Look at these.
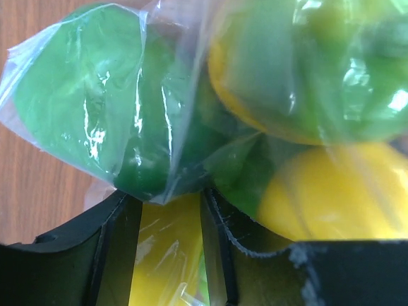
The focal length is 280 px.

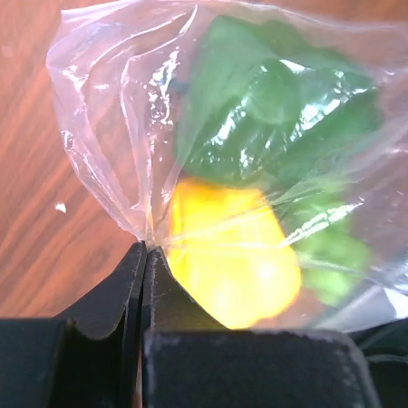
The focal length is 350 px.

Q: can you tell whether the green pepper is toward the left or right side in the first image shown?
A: left
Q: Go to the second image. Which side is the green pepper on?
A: right
